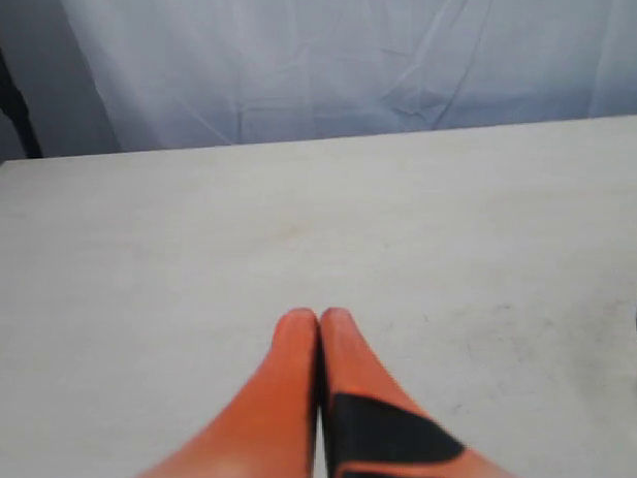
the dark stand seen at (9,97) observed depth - 69 cm
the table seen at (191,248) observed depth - 52 cm
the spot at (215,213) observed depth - 56 cm
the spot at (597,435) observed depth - 34 cm
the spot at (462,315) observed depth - 42 cm
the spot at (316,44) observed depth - 67 cm
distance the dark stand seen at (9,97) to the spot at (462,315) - 65 cm
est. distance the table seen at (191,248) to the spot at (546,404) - 34 cm
